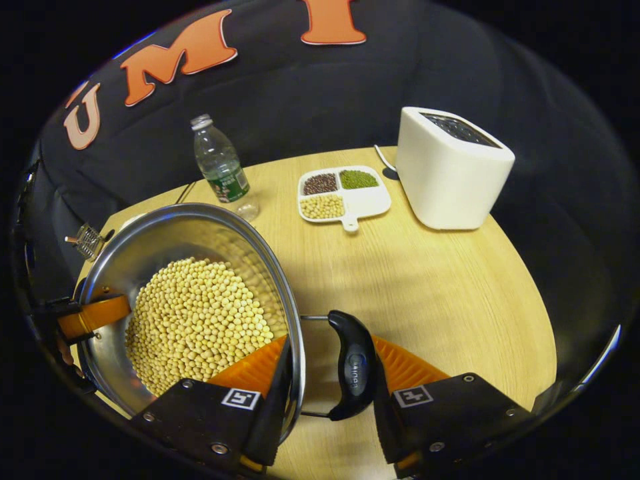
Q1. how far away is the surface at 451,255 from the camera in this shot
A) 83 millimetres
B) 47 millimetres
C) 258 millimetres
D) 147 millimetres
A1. C)

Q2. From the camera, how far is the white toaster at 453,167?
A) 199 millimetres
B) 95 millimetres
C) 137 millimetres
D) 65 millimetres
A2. A)

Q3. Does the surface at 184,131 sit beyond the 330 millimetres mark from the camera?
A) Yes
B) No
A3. A)

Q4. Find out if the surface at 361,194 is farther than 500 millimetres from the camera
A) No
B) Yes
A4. A)

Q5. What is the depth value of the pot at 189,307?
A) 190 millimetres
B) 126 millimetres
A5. A)

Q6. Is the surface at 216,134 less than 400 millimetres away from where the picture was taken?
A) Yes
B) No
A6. A)

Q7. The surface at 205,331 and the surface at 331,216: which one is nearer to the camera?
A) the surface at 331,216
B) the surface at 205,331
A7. B)

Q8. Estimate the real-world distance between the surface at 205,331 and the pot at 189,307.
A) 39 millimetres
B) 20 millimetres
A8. A)

